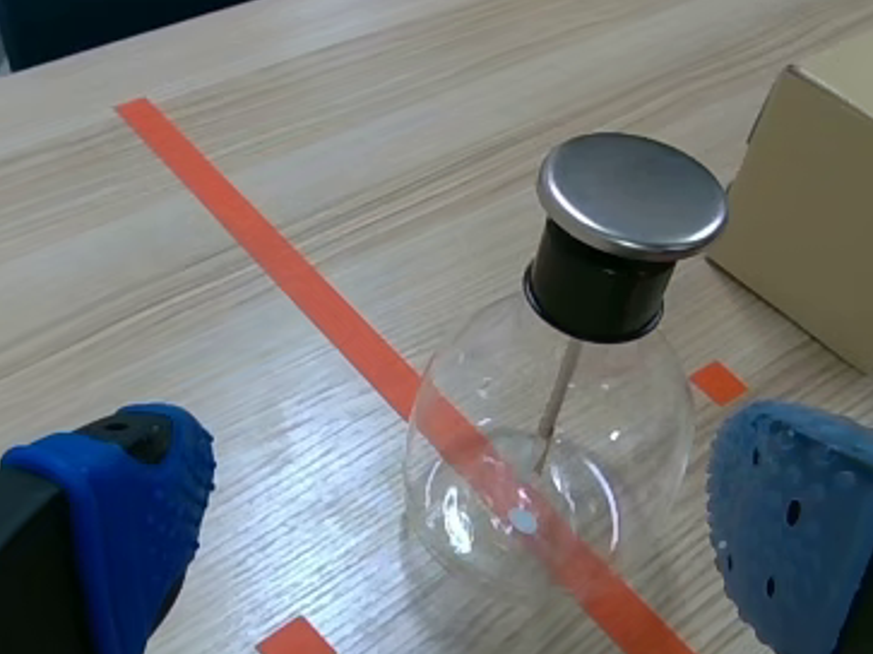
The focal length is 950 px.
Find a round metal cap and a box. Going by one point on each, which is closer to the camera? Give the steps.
Round metal cap: at (631, 195), depth ≈ 23.9 cm
Box: at (871, 232), depth ≈ 38.4 cm
Compare the depths: 23.9 < 38.4
Answer: round metal cap
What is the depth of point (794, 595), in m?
0.11
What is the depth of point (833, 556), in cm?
10.4
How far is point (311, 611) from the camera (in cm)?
32.9
